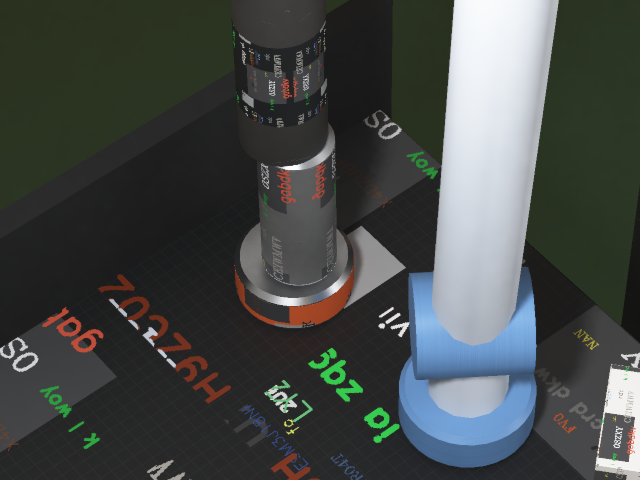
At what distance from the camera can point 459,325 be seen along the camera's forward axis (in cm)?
162.4

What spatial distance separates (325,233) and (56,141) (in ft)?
3.865

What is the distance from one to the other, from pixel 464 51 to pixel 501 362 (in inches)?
13.83

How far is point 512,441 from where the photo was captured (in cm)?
172.2

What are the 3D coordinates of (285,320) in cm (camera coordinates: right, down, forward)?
(-2.4, 5.7, 179.5)

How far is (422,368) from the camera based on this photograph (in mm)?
1653

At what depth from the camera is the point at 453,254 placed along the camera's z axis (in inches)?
61.03

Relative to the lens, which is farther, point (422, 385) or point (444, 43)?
point (444, 43)

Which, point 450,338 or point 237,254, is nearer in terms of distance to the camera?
point 450,338

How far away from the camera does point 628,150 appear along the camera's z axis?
9.390 feet

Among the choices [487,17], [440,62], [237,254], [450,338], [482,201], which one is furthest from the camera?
[440,62]

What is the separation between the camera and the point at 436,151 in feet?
9.400

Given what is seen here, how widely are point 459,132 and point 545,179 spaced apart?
1.421 meters

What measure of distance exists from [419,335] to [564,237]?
116.4 centimetres

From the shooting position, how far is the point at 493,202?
1.479m

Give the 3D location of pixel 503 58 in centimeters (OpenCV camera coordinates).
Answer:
(9.7, -9.6, 134.2)

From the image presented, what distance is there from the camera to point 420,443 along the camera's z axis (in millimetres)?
1729

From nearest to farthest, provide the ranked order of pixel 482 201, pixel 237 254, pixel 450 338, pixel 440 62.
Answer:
pixel 482 201
pixel 450 338
pixel 237 254
pixel 440 62

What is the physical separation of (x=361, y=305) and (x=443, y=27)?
1206 millimetres

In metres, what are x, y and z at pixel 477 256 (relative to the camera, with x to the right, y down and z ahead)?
(0.095, 0.010, 1.538)

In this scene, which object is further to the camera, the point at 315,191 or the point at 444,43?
the point at 444,43

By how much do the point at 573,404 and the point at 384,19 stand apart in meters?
0.318

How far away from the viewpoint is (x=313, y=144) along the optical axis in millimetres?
1674
